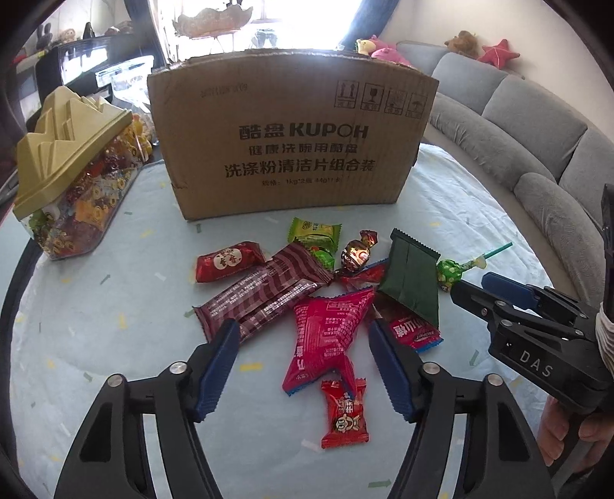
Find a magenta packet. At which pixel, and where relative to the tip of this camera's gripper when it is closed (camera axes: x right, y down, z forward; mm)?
(326, 337), offset (12, 6, -9)

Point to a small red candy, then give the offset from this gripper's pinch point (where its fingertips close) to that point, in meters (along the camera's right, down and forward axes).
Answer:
(345, 415), offset (0.024, 0.053, -0.019)

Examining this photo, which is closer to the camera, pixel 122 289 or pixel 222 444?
pixel 222 444

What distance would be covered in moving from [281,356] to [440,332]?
12.2 centimetres

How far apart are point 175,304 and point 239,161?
0.411 feet

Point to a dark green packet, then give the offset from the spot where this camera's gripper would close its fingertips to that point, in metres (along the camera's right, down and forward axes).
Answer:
(412,280), offset (0.081, -0.021, 0.031)

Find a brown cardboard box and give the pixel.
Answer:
[291, 142]

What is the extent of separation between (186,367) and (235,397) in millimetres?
71

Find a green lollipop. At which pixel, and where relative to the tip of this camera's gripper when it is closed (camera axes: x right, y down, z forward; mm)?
[449, 271], offset (122, -26, 40)

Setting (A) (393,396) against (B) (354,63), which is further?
(B) (354,63)

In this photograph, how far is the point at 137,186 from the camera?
0.843ft

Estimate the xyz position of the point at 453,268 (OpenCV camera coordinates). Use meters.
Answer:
(0.126, 0.006, 0.170)

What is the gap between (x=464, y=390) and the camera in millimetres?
61

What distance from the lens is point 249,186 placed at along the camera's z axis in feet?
0.65

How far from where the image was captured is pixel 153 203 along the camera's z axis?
23.5 centimetres

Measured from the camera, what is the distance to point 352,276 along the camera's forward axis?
0.18 m

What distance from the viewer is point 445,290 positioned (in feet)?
0.59

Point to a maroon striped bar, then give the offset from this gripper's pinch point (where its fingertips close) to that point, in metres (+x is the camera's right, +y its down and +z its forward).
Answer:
[264,295], offset (-0.026, -0.012, 0.023)

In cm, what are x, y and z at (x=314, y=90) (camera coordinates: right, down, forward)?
(0.7, -12.1, 13.5)

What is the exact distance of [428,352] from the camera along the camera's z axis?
147mm

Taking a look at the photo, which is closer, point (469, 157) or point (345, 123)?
point (345, 123)

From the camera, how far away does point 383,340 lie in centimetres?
9.3
